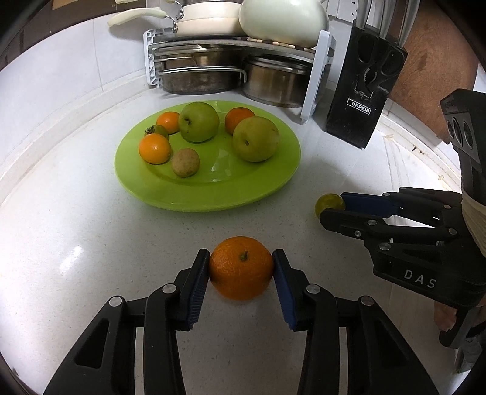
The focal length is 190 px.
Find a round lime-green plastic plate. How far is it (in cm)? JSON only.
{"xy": [273, 182], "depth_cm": 16.9}
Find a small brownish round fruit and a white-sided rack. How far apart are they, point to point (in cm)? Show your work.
Small brownish round fruit: at (185, 162), depth ~ 16.8 cm
White-sided rack: at (316, 85), depth ~ 21.7 cm
Gap in the image plane ~ 21.3 cm
Depth gap = 21.7 - 16.8 = 4.9 cm
Total distance = sqrt(gap in the image plane**2 + depth gap**2) = sqrt(21.3**2 + 4.9**2) = 21.9 cm
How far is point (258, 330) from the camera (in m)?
0.11
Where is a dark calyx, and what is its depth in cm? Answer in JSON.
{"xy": [150, 130], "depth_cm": 18.9}
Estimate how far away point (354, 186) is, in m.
0.20
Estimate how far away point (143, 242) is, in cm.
14.0
